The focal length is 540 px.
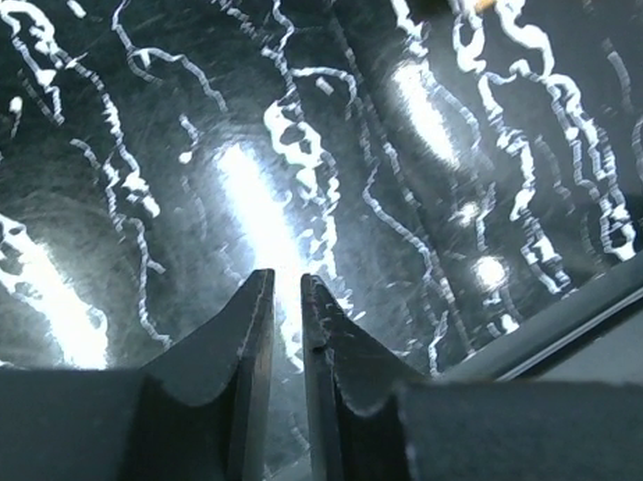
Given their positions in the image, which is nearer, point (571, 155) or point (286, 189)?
point (286, 189)

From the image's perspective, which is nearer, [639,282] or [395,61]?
[395,61]

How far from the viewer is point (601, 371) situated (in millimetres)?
401

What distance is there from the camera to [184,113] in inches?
11.55

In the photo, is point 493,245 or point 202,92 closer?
point 202,92

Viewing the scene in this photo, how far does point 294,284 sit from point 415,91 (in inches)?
5.50

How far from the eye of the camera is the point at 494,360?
0.375 metres

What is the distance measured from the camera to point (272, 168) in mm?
312

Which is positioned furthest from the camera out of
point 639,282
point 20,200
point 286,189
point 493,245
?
point 639,282

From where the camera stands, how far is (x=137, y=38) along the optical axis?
11.06 inches

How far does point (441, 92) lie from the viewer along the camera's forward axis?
0.338m

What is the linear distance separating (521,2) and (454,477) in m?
0.373

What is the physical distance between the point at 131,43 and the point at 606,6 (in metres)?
0.312

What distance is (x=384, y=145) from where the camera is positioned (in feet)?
1.086

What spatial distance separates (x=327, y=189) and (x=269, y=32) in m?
0.097

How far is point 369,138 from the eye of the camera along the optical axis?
328 millimetres

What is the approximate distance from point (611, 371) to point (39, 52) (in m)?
0.425

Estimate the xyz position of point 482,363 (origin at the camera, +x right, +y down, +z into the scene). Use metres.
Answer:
(0.107, 0.082, 0.372)

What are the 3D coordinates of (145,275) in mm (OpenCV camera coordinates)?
(-98, 20, 298)

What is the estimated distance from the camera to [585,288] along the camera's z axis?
0.390m

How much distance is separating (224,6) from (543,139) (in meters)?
0.223

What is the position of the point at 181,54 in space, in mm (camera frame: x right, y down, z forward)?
(-77, -102, 289)

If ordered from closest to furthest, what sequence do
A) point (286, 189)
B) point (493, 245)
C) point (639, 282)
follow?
1. point (286, 189)
2. point (493, 245)
3. point (639, 282)
